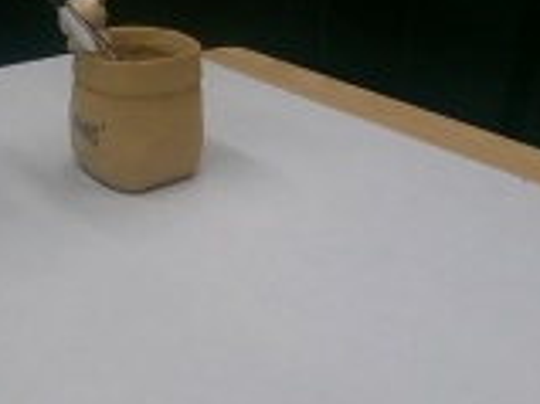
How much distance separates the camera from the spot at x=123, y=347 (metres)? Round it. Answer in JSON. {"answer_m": 0.29}
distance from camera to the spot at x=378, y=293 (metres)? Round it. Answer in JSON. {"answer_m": 0.34}
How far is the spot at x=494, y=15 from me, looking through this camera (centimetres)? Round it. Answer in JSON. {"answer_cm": 152}
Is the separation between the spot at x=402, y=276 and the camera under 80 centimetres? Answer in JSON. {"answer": true}
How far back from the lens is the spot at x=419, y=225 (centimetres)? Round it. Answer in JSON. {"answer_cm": 40}
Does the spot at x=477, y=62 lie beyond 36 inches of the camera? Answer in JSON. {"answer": true}
